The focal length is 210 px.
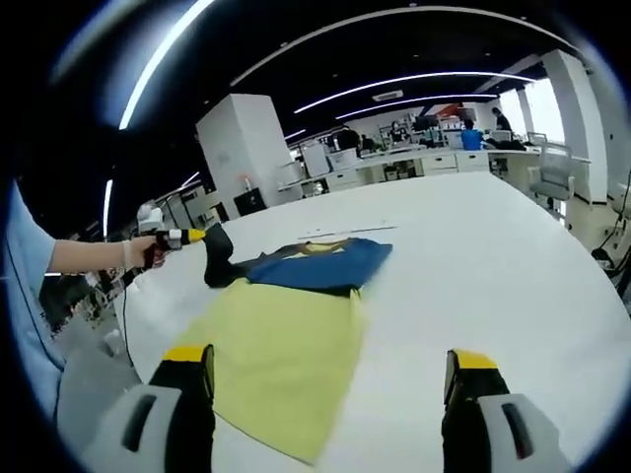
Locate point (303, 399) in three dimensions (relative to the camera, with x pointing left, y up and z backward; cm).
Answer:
(2.4, -15.3, -17.6)

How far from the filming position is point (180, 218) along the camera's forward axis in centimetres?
523.3

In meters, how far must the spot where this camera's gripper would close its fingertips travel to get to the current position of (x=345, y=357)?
0.11

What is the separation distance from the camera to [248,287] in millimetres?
434

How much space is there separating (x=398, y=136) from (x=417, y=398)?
6237 mm

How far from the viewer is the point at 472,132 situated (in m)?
1.61

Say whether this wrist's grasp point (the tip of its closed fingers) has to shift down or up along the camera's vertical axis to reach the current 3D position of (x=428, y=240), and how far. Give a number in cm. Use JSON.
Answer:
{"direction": "up", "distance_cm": 7.9}

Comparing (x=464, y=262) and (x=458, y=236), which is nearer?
(x=464, y=262)

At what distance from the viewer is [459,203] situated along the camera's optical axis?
1.632 ft

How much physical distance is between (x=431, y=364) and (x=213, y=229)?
1.680 feet

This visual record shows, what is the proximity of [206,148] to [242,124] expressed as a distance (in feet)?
2.90

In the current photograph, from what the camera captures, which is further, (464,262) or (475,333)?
(464,262)

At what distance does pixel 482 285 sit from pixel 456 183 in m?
0.63

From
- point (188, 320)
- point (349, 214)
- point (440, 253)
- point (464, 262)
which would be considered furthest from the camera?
point (349, 214)

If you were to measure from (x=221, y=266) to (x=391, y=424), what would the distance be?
0.51m

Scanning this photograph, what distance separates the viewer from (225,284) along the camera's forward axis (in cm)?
49.4

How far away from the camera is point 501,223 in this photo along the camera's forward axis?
0.34 m

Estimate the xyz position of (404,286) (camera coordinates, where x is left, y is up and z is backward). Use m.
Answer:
(-0.118, -0.051, -0.293)

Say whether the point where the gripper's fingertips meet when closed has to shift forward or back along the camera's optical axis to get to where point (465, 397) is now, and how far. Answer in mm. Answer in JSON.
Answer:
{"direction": "back", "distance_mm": 77}

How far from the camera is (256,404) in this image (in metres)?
0.18

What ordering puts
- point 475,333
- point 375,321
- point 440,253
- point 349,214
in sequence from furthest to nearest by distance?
point 349,214
point 440,253
point 375,321
point 475,333

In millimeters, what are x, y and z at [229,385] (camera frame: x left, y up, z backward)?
(126, -174, -208)

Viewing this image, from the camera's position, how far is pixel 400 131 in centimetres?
496.8

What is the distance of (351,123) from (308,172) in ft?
15.70

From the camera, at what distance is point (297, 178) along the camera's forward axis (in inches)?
104.44

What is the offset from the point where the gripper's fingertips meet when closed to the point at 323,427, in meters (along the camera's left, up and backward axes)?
(0.013, -0.106, -0.014)

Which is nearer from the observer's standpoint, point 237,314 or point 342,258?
point 237,314
